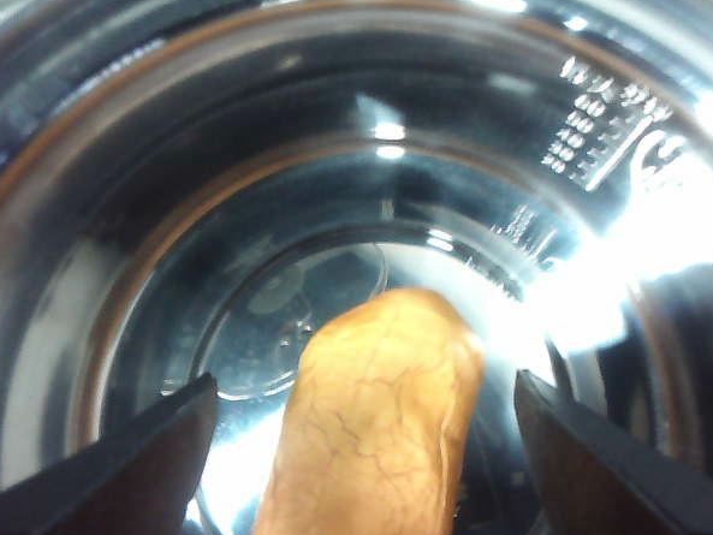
- Give me the range from the camera to the surface at [592, 510]. Measure in centimeters. Leave out the unit.
= 9.2
- What's the depth to the potato seen at [374, 434] in centimeters? Leave out the unit.
= 12.2
- If I drew a straight line from the surface at [433, 97] to the potato seen at [374, 434], how long would it be in centimeters? Leave out the unit.
= 9.6
- Looking at this photo, is the surface at [241, 170] farther from the camera than the surface at [593, 99]? Return a boolean.
= True
- farther from camera: the surface at [433, 97] than the surface at [100, 57]? Return a boolean.
= True
- How far into the scene is the surface at [684, 129], counting from the camera in centimeters? Leave out the unit.
= 12.5
- Report the depth value at the surface at [176, 393]. Measure in centimeters. Leave out the unit.
= 11.4
